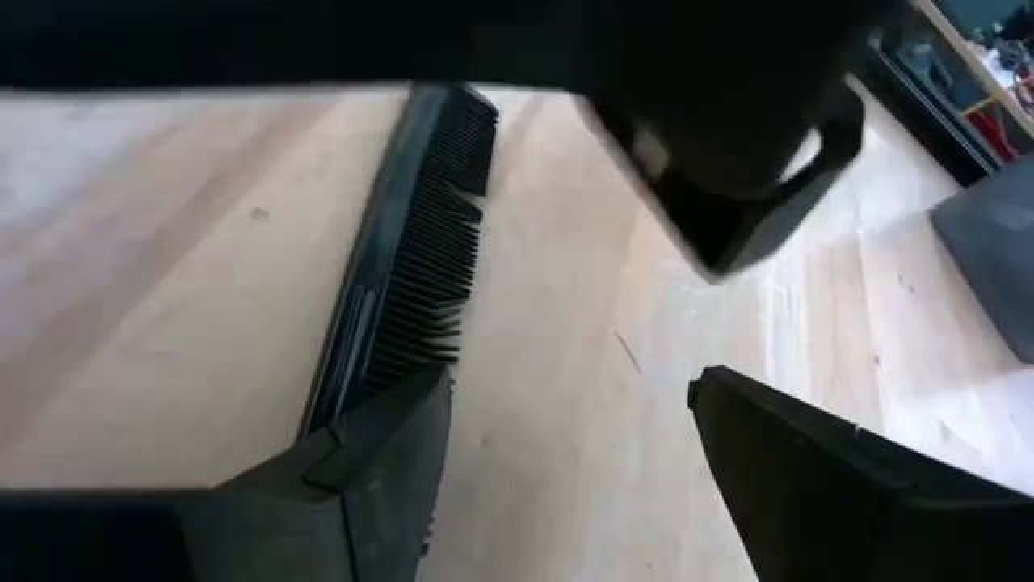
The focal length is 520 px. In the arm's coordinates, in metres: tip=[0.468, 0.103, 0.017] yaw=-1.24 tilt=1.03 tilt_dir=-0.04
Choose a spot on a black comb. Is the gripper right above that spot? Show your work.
Black comb: pixel (393, 332)
Going straight down, the gripper lands at: (542, 399)
Offset right in the image ≈ -0.036 m
Offset up in the image ≈ 0.006 m
Image right, in the arm's axes = (cos(yaw), sin(yaw)) = (cos(-1.24), sin(-1.24)) = (0.325, -0.946)
Image up, in the arm's axes = (-sin(yaw), cos(yaw)) = (0.946, 0.325)
Move = offset right * image right + offset up * image up = -0.036 * (0.325, -0.946) + 0.006 * (0.946, 0.325) = (-0.006, 0.036) m
New position = tip + move = (0.468, 0.103) + (-0.006, 0.036) = (0.462, 0.139) m
Length of the move = sqrt((-0.006)^2 + 0.036^2) = 0.036 m
Lined up (within 0.02 m)? 0.036 >= 0.02, so no
